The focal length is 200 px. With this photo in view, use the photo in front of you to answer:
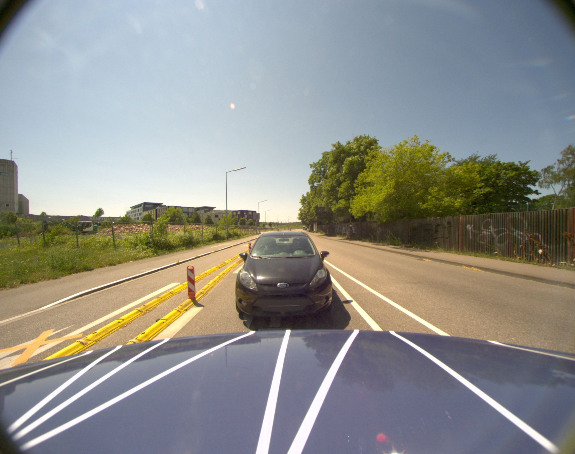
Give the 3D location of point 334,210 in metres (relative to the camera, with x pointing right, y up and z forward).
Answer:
(5.15, 2.14, 22.89)

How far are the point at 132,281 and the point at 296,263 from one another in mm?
5836

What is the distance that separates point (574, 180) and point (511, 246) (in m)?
67.1

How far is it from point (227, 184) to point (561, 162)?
243 feet

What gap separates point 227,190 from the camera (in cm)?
2437

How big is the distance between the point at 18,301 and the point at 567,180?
268 feet

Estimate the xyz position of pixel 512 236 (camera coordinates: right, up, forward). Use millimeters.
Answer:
(9496, -320, 8582)

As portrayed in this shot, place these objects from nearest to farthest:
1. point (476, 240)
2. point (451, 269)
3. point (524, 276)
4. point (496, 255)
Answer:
point (524, 276) < point (451, 269) < point (496, 255) < point (476, 240)

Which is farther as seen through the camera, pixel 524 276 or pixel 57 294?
pixel 524 276

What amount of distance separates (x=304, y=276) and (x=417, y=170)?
1715cm

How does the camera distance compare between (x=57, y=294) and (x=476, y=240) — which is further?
(x=476, y=240)

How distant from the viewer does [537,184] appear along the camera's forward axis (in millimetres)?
49847

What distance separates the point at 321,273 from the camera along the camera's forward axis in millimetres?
3564

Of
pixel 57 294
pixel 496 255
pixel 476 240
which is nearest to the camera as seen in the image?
pixel 57 294

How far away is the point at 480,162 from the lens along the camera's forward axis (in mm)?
50005

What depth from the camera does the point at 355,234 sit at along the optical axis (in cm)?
2457

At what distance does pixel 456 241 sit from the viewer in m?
11.1

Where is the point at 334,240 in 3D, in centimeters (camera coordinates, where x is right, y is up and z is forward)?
(559, -133, 2444)

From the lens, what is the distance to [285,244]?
14.9 ft

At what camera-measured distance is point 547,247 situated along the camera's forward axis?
7489 mm

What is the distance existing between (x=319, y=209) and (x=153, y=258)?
24986mm

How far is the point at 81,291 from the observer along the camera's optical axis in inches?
217

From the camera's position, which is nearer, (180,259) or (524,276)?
(524,276)
